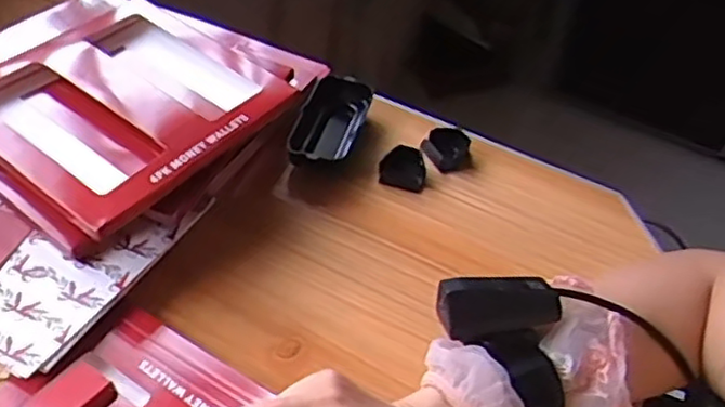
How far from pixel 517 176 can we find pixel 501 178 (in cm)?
1.4

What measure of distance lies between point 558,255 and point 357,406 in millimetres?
262

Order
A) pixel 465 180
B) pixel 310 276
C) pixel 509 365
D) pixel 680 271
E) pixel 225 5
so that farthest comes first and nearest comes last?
pixel 225 5 → pixel 465 180 → pixel 310 276 → pixel 680 271 → pixel 509 365

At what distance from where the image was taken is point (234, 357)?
48.6 centimetres

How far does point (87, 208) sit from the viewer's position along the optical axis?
47.3 centimetres

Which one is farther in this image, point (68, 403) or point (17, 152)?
point (17, 152)

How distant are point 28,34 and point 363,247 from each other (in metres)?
0.336

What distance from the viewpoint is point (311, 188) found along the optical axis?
61.1cm

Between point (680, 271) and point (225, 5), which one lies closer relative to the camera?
point (680, 271)

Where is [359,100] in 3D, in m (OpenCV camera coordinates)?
(-0.002, -0.095, 0.671)

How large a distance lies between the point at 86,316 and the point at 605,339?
0.326 metres

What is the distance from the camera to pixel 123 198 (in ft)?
1.572

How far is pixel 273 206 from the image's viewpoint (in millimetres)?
593

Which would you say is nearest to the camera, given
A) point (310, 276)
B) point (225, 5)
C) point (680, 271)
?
point (680, 271)

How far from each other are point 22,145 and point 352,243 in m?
0.245

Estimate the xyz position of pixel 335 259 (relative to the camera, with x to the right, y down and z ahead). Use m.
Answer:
(-0.020, 0.042, 0.555)

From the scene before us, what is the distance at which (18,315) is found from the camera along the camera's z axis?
46.8cm

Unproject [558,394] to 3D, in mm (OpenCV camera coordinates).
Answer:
(115, 112, 429)

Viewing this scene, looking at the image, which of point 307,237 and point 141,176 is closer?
point 141,176

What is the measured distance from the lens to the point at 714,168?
195.9 cm

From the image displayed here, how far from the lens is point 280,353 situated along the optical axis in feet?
1.617

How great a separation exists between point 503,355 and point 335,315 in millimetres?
138

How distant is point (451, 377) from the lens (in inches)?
16.51
